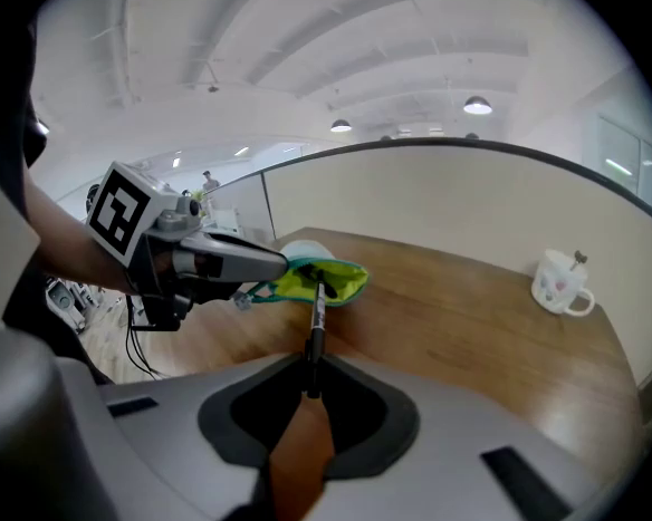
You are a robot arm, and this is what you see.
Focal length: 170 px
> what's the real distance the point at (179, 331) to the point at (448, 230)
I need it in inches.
roughly 24.0 inches
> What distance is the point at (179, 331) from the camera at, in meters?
roughly 0.217 meters
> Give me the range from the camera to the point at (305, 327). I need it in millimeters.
roughly 227 millimeters
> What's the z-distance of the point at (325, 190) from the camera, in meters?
roughly 0.562 meters
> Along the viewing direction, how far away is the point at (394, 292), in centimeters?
roughly 27.6 centimeters
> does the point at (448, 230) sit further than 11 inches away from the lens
yes
